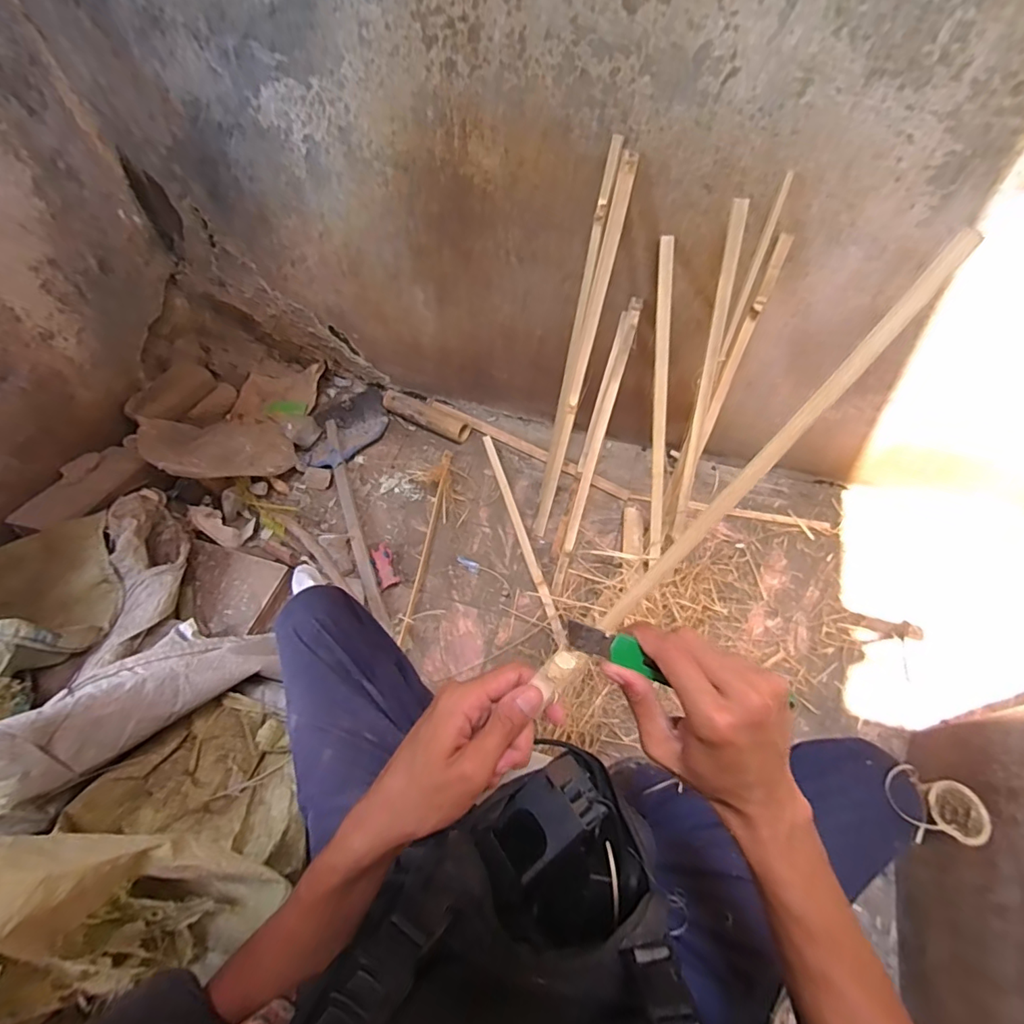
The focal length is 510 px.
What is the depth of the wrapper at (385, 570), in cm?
114.4
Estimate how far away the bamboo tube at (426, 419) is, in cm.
135.5
